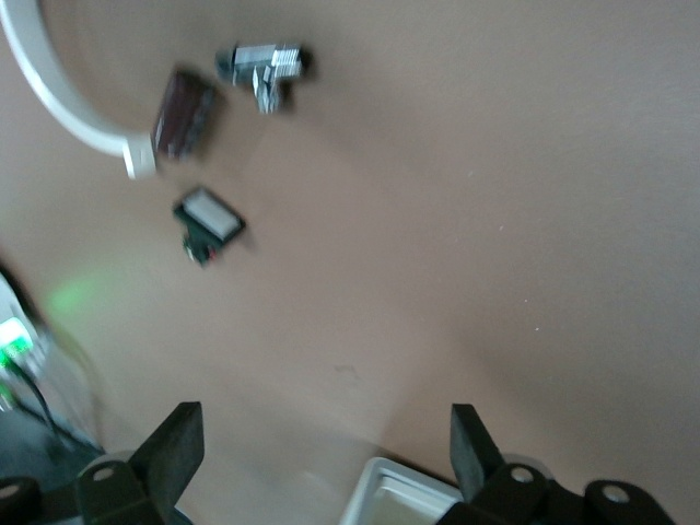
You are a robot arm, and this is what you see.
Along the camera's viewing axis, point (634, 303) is 27.9 cm out.
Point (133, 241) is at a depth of 40.9 cm.
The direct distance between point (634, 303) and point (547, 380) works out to 9.0 cm.
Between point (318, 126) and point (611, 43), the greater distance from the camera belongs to point (318, 126).
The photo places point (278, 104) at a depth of 27.7 cm.
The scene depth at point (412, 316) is 34.4 cm.
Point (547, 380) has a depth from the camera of 33.1 cm.
